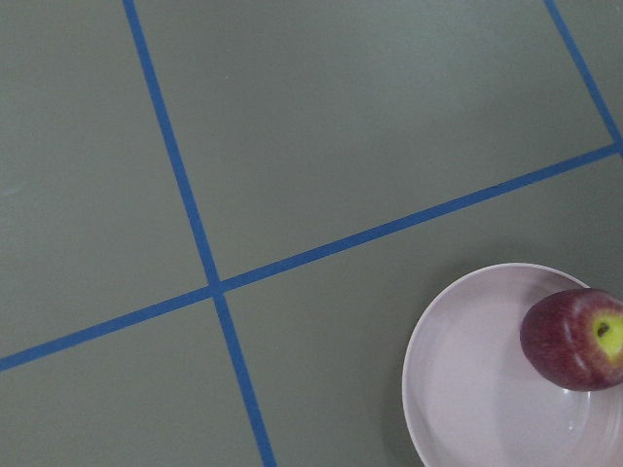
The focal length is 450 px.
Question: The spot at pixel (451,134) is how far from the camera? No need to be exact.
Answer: 0.43 metres

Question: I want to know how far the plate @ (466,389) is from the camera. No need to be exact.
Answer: 0.38 metres

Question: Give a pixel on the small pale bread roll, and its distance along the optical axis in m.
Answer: Not visible

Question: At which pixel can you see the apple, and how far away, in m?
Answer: (574,338), 0.33 metres

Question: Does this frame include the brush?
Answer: No

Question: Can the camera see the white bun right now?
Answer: No

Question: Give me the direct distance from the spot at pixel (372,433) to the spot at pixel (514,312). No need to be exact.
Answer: 0.16 metres

